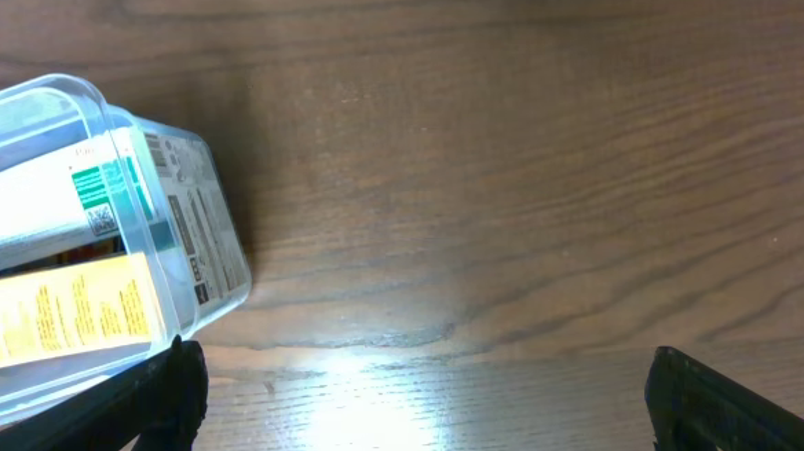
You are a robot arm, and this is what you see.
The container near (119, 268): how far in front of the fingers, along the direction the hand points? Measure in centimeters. 9.2 centimeters ahead.
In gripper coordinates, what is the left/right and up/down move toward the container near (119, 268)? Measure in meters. It's 0.133 meters left and 0.029 meters down in the gripper's frame.
